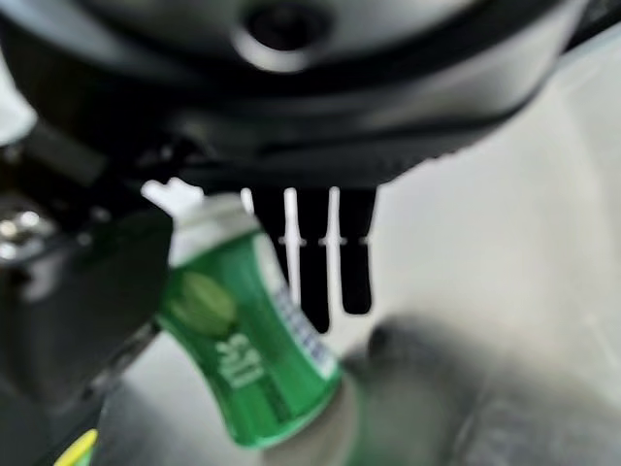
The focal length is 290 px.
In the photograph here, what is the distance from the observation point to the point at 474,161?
0.149 m

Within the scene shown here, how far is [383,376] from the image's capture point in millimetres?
163

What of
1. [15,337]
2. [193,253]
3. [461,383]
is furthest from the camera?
[461,383]

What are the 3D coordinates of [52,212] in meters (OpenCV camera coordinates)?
(-0.058, -0.007, 0.065)

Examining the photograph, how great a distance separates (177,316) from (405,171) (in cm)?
8.0

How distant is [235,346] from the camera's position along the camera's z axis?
0.092 meters

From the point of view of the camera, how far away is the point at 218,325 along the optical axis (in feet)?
0.300

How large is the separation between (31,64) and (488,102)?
0.095 metres

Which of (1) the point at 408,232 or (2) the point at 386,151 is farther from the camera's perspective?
(1) the point at 408,232

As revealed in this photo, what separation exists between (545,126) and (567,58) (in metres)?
0.047

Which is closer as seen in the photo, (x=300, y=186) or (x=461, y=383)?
(x=300, y=186)

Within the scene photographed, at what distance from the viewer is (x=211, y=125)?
0.067 metres

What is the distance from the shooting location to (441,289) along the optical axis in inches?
5.41

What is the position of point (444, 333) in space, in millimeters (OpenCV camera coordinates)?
(66, 44, 142)

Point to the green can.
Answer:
(234, 339)

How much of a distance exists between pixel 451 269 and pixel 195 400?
0.170 metres

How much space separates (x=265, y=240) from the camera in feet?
0.330

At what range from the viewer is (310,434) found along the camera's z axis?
96 millimetres
